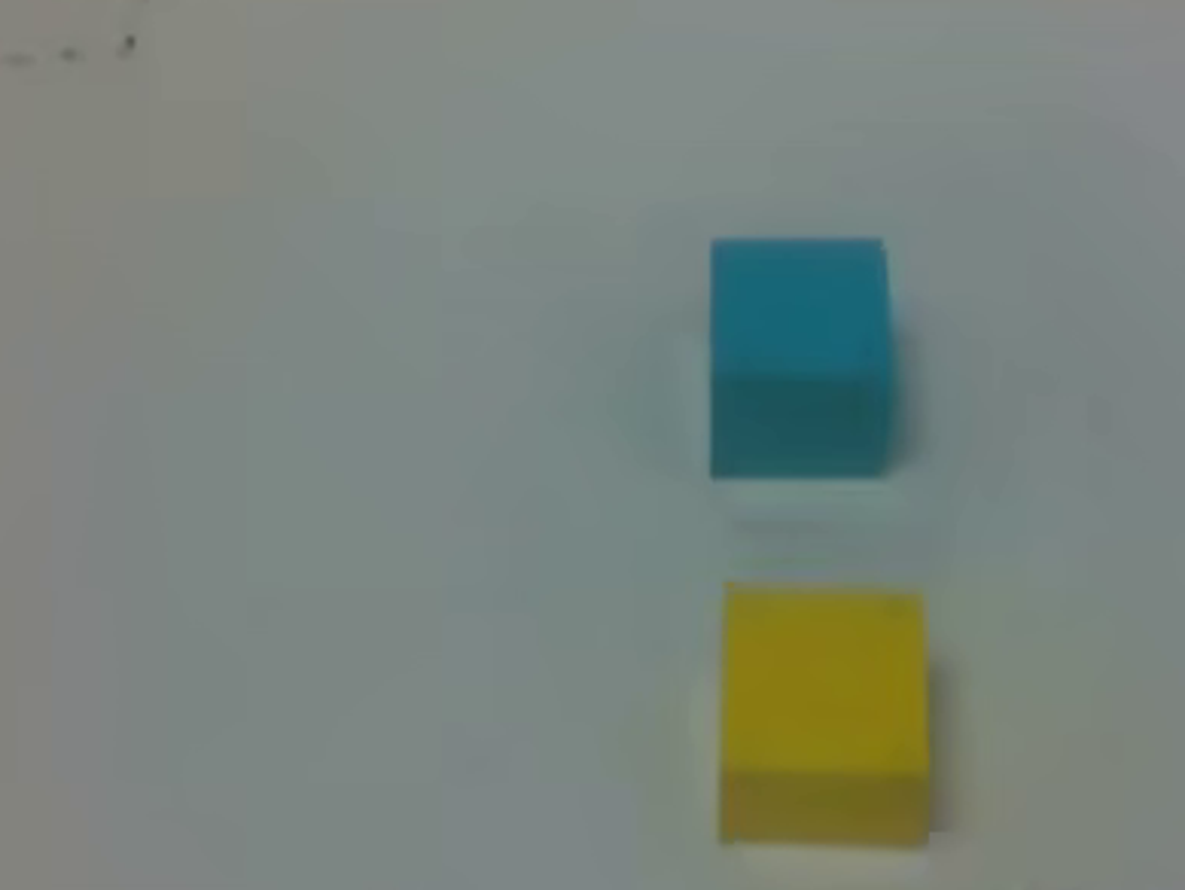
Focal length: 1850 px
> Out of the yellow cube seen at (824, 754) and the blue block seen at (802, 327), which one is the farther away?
the blue block
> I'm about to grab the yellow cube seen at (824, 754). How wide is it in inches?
1.5 inches
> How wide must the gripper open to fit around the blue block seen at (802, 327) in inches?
1.5 inches
